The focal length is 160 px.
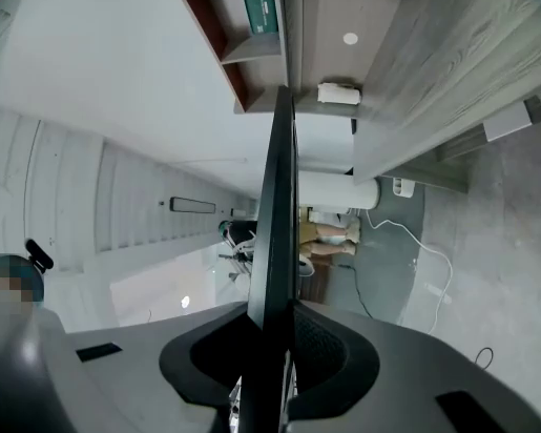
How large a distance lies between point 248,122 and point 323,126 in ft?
1.38

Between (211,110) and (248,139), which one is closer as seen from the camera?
(211,110)

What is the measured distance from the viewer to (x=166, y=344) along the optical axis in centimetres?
4.9

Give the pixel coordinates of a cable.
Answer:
(445, 258)

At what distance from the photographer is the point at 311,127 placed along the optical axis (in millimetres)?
824

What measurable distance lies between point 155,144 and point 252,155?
82.8cm

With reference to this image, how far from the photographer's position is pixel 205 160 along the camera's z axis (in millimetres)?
1488

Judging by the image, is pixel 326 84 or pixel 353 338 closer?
pixel 353 338

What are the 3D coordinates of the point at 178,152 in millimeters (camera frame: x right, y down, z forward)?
(-857, -588, 1315)

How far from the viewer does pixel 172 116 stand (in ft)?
2.49

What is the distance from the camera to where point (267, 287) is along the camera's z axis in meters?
0.10

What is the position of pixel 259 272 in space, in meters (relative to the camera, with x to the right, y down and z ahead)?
(-0.007, 0.038, 0.104)

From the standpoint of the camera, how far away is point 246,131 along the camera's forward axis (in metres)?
0.94

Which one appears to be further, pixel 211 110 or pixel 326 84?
pixel 211 110

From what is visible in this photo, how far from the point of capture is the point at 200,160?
4.945ft

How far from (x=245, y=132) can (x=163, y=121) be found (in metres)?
0.52

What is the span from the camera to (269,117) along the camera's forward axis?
0.77 metres

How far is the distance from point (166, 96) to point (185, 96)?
3.94 inches
